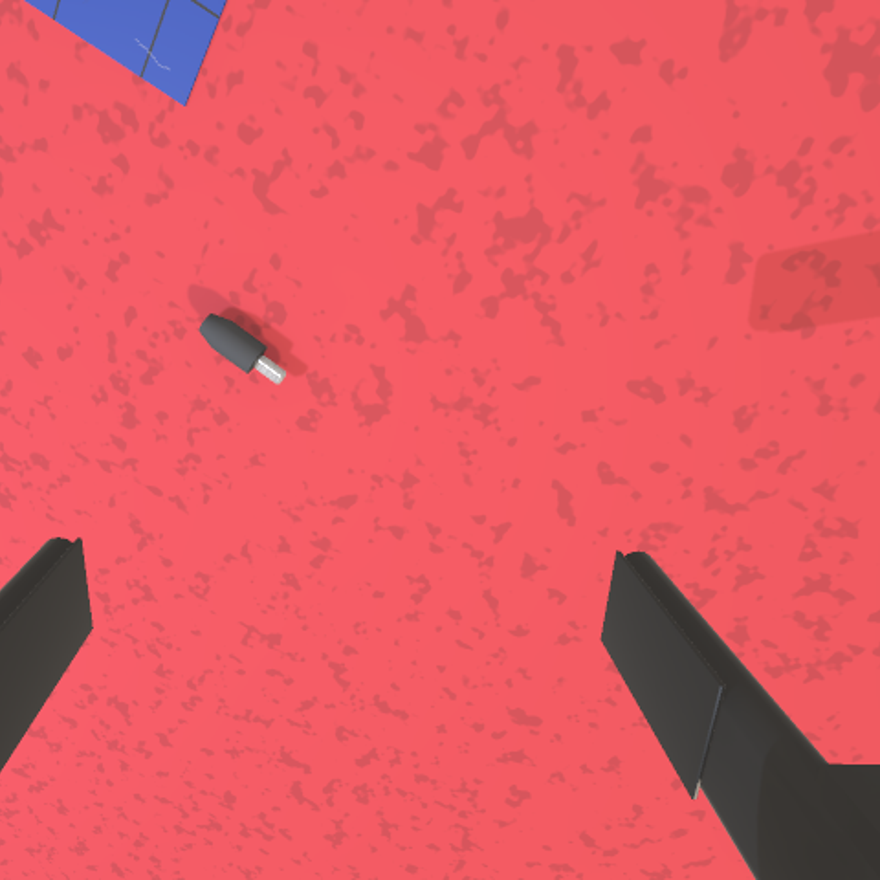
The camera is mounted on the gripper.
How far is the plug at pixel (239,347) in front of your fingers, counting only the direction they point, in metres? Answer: 0.118 meters.
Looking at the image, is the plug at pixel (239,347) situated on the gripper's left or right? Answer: Left.
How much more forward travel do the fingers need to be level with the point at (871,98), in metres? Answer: 0.087 meters.
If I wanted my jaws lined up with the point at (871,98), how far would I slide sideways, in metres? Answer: 0.133 meters right.
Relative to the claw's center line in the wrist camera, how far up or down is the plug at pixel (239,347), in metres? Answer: 0.020 meters up.
